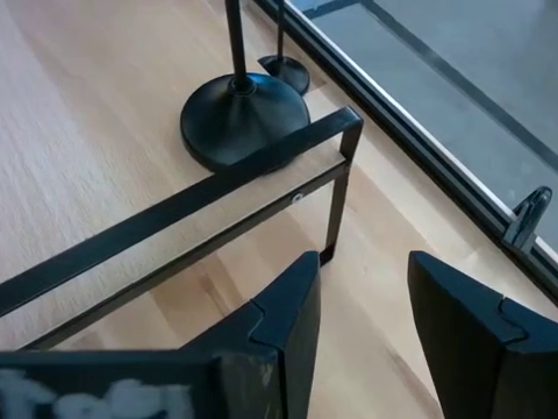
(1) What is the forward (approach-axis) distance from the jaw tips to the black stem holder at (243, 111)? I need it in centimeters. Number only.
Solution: 9.9
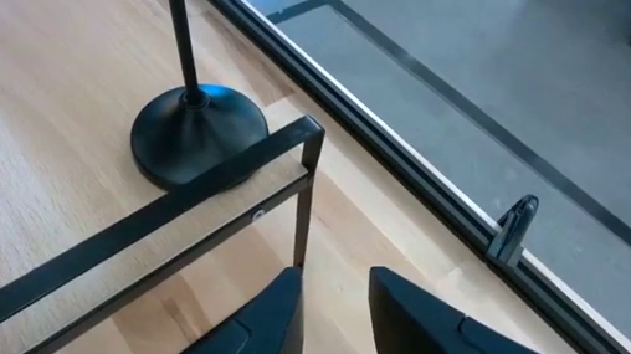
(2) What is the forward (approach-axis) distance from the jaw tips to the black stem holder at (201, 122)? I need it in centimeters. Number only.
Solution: 9.8
